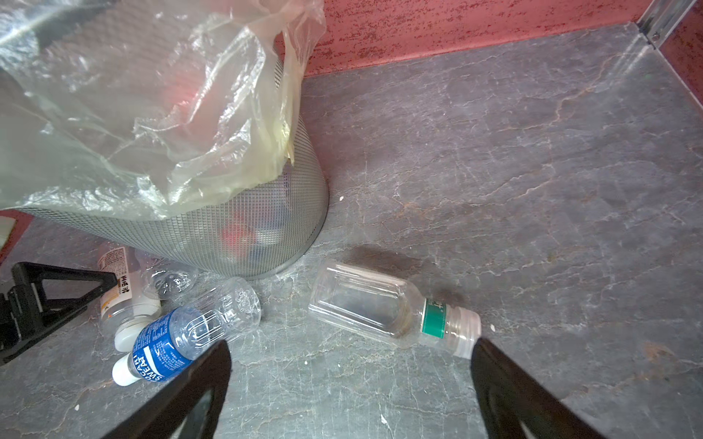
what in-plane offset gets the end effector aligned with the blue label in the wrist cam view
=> 0.194 m left, 0.158 m down.
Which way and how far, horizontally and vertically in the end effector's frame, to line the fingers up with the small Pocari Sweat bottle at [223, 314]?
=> 0.145 m left, 0.146 m down.
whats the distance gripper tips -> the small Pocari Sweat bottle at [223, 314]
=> 0.255 m.
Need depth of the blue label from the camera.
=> 0.258 m.
